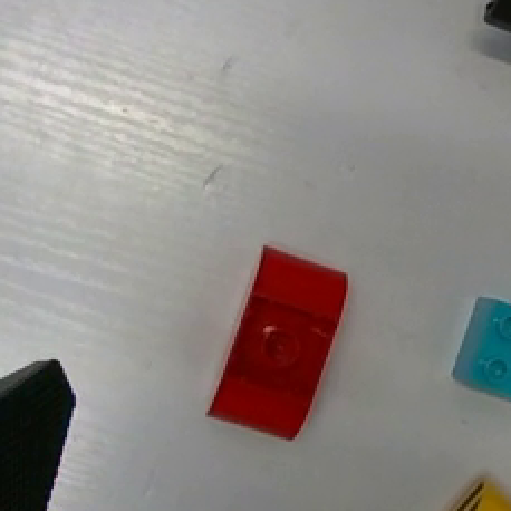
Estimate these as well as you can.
Input: How wide does the red lego near (275, 362) measure (cm)?
Output: 3.1
Input: What's the depth of the red lego near (275, 362) in this frame (cm)?
Output: 29.2
Input: Measure the red lego near (275, 362) for me, longest side. (in cm)
Output: 5.9
